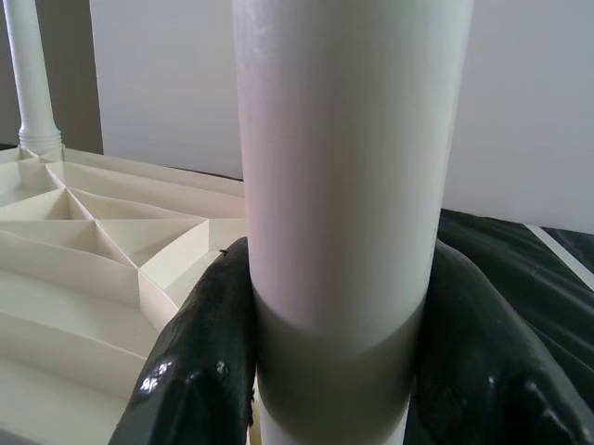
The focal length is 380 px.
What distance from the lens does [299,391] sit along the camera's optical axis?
0.070 m

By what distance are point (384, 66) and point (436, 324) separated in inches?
1.66

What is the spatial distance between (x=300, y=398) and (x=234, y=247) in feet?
0.106

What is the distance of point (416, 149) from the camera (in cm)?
5.6

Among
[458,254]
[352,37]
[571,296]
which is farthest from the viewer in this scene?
[571,296]

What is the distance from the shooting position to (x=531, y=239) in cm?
50.6

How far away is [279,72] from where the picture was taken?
0.055m

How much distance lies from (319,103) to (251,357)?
4.3cm

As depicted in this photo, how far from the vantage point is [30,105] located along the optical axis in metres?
0.464

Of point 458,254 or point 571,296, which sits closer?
point 458,254

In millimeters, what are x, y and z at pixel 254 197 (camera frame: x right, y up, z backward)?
(-7, 3, -63)

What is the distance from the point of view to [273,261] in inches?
2.47

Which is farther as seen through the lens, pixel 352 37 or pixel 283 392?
pixel 283 392

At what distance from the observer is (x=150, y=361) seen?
60 millimetres

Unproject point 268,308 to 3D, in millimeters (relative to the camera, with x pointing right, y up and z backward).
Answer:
(-5, -16, -66)

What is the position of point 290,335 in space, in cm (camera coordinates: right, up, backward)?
(-0.1, -2.0, -6.5)

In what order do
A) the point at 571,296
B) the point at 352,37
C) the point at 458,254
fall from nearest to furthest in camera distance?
1. the point at 352,37
2. the point at 458,254
3. the point at 571,296

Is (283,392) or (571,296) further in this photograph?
(571,296)

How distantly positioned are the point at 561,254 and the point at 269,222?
0.561 metres

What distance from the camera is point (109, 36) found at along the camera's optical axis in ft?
1.698

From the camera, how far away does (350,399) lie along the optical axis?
0.224 feet

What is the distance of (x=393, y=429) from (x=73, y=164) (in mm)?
540
